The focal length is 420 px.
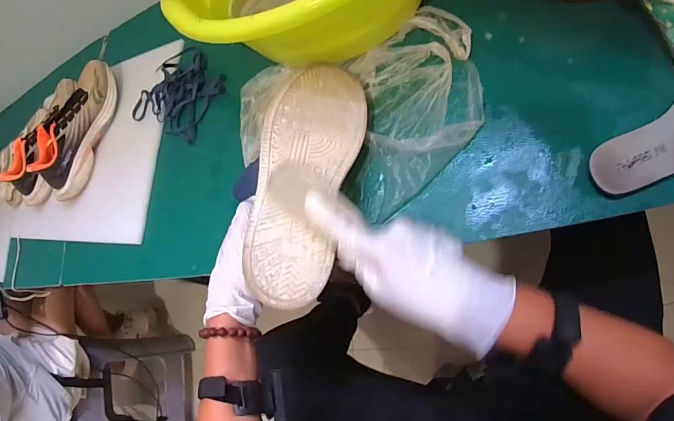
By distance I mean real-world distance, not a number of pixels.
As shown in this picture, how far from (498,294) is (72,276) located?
0.676 metres

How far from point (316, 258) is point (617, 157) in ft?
1.081

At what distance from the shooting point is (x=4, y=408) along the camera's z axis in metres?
0.633

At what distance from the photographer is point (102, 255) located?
2.003 ft

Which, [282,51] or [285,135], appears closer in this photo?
[285,135]

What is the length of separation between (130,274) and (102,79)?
373 millimetres

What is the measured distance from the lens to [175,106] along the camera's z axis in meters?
0.615

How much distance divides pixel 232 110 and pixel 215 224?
172 millimetres

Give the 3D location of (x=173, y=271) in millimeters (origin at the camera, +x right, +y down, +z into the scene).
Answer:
(-227, 87, 551)

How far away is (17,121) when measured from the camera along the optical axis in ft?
3.052

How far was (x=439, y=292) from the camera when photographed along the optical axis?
1.046ft

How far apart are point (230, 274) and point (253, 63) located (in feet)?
1.083

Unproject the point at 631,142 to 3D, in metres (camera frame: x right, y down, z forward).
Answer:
(0.316, -0.069, 0.361)

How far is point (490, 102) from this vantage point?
44.0 centimetres

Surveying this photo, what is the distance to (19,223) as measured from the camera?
734 millimetres

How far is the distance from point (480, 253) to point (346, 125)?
0.740 metres

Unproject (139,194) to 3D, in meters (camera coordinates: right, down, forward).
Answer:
(-0.306, -0.025, 0.601)

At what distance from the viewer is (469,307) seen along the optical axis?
1.026 feet

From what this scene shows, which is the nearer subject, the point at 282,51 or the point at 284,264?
the point at 284,264

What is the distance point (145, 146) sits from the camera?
62.1 cm
